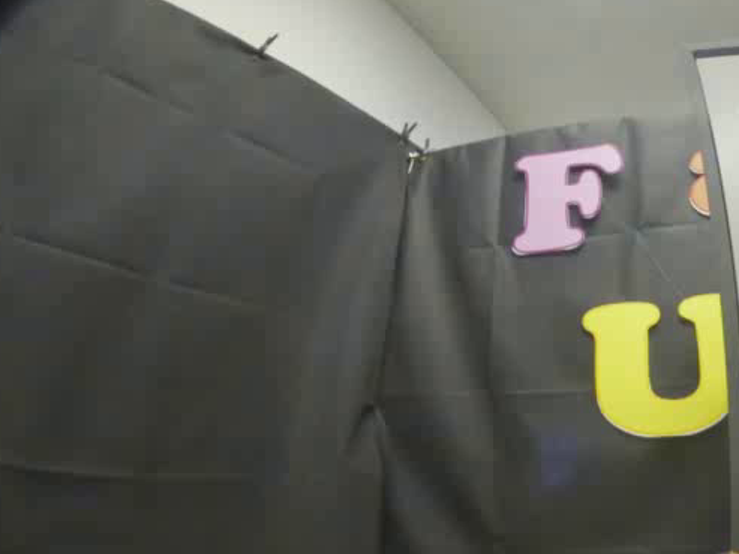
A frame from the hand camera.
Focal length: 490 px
Input: What's the camera depth reading for the point at column 664, row 434?
[a] 1.19 meters
[b] 0.74 meters
Output: b
Input: How much distance separates the camera from the point at column 627, row 315?
[a] 0.89 meters
[b] 1.38 meters
Output: a
Input: Could you estimate how far the point at column 574, row 142 is from the camera?
[a] 1.95 meters
[b] 5.08 meters
[c] 3.15 meters
[d] 1.21 meters
Output: d
Input: What's the camera's distance to the point at column 613, row 355?
[a] 0.87 meters
[b] 0.58 meters
Output: a
Input: Tell me how far into the scene the point at column 718, row 144 sits, measured from the camera.
[a] 1.20 meters
[b] 0.24 meters
[c] 0.71 meters
[d] 0.42 meters
Output: d
